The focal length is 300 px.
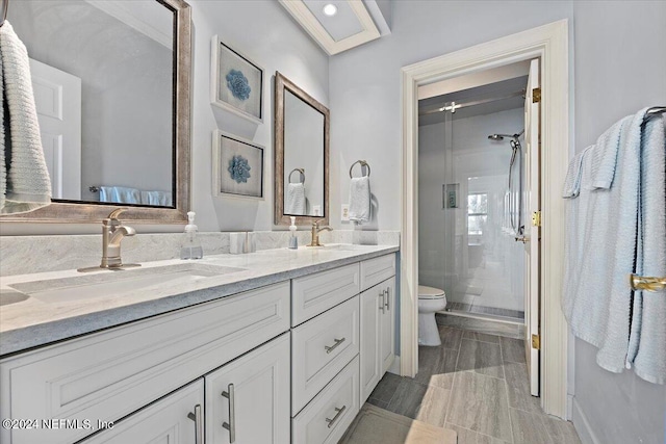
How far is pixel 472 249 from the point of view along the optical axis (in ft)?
10.6

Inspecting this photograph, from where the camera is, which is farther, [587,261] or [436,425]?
[436,425]

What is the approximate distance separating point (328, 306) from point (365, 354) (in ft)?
1.67

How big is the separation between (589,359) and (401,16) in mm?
2233

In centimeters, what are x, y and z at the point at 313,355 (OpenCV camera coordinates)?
(-7, 48, 106)

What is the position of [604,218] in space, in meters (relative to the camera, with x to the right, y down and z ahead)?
(0.85, -0.01, 0.93)

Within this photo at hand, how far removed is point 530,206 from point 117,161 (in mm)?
2065

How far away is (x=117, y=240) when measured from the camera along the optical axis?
945 millimetres

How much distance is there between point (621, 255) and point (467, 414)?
1.19 m

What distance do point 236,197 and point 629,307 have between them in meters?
1.48

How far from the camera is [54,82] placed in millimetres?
900

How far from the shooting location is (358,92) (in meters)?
2.16

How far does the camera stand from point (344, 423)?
128cm

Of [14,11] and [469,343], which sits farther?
[469,343]

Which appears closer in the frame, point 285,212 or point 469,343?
point 285,212

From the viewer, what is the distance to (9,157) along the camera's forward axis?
2.01ft

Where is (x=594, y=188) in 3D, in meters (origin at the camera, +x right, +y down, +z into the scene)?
(0.84, -0.11, 0.95)

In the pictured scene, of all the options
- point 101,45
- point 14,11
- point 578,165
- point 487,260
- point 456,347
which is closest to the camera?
point 14,11

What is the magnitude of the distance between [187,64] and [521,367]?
8.71ft

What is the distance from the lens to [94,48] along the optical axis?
0.99 meters

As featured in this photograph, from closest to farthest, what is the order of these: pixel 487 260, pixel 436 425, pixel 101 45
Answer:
pixel 101 45 → pixel 436 425 → pixel 487 260

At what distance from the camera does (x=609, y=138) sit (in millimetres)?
910

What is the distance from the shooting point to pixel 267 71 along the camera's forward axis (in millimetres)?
1707
